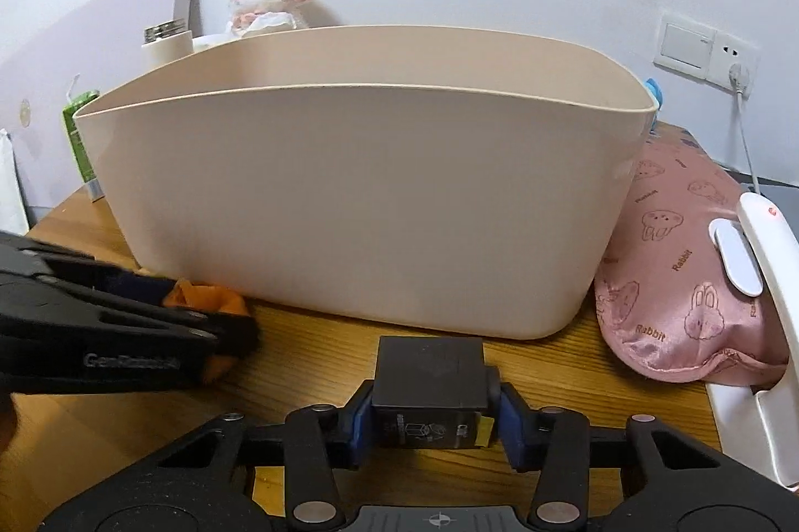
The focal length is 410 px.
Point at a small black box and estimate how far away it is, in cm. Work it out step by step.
Location: (433, 386)
Edges: (373, 391), (493, 393)
Size in the image = √((493 − 373)² + (393 − 391)²) = 120 px
Actual size ≈ 3.7 cm
Depth = focal length × actual size ÷ size in the image = 410 × 3.7 ÷ 120 = 12.6 cm
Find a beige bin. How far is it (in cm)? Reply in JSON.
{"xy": [430, 177], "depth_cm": 13.1}
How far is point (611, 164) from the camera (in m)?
0.12
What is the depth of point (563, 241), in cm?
14.3
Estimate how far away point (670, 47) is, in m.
0.45
